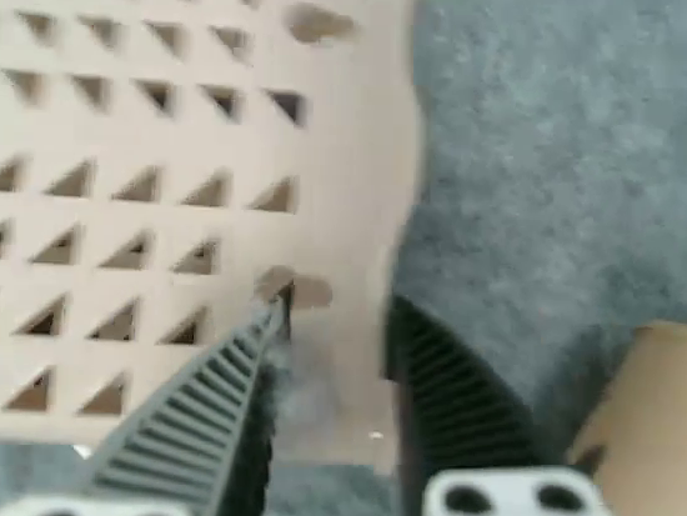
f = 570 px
**Question:** Is the point at (x=34, y=380) nearer the camera than the point at (x=615, y=209) is?
A: Yes
B: No
**Answer:** A

**Question:** What's the distance from my viewpoint to the point at (x=235, y=68)?
A: 20.5 centimeters
B: 14.3 centimeters
C: 10.0 centimeters
**Answer:** B

**Question:** is the point at (x=60, y=93) further away than 7 centimeters from cam
A: Yes
B: No
**Answer:** A

**Question:** Measure the point at (x=60, y=93) to the point at (x=34, y=380), straight line.
A: 7.0 centimeters
B: 3.5 centimeters
**Answer:** A

**Question:** Need depth of the point at (x=53, y=171) from the camera.
A: 13.9 centimeters
B: 27.2 centimeters
**Answer:** A

**Question:** Tell me how far into the scene the point at (x=81, y=251) sits, measured from the camera.
A: 27.3 centimeters
B: 13.8 centimeters
**Answer:** B

**Question:** depth of the point at (x=172, y=151)
A: 14.1 centimeters
B: 29.6 centimeters
**Answer:** A

**Question:** how far away is the point at (x=615, y=209) from the point at (x=81, y=251)
A: 29.8 centimeters
B: 10.6 centimeters
C: 15.0 centimeters
D: 21.1 centimeters
**Answer:** C

